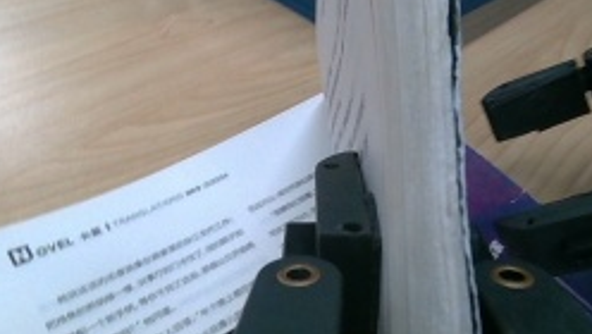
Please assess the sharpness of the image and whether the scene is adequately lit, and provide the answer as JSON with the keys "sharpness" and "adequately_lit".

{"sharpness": "somewhat soft", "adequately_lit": true}

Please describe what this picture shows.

The picture shows black gripper fingers around the upright pages of an open book or magazine with printed text, on a surface with a wood-grain appearance.

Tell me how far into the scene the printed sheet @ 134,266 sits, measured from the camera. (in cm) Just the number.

17.8

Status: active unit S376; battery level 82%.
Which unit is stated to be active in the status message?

Unit S376.

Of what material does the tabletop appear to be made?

The tabletop appears to be made of wood or a wood-effect laminate.

